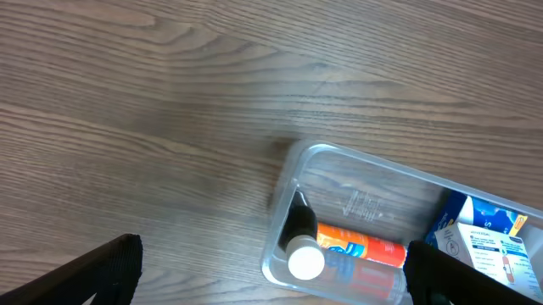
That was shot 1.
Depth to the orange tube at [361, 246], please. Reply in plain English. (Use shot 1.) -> Measured from the camera, the orange tube at [361, 246] is 32 cm away.
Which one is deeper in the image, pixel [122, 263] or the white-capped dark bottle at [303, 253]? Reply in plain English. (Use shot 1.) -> Of the white-capped dark bottle at [303, 253] and pixel [122, 263], the camera is farther from the white-capped dark bottle at [303, 253].
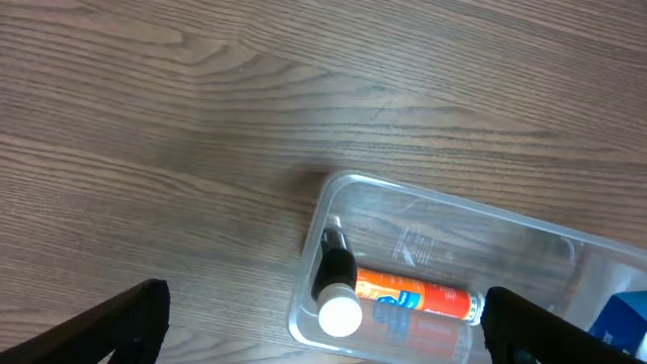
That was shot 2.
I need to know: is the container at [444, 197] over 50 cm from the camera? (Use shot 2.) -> no
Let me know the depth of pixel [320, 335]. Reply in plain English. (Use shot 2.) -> The camera depth at pixel [320, 335] is 35 cm.
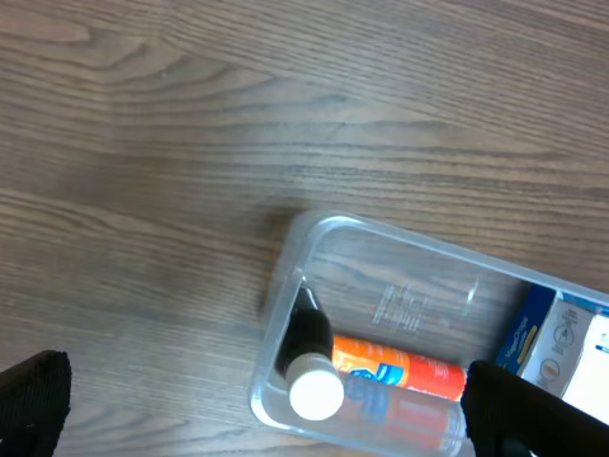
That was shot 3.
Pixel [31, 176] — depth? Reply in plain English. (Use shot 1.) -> The camera's distance to pixel [31, 176] comes out to 30 cm.
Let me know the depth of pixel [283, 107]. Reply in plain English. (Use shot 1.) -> Along the camera's viewing axis, pixel [283, 107] is 31 cm out.
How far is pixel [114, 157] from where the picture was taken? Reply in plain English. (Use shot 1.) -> The distance from the camera to pixel [114, 157] is 30 cm.
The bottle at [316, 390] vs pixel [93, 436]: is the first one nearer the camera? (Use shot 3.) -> yes
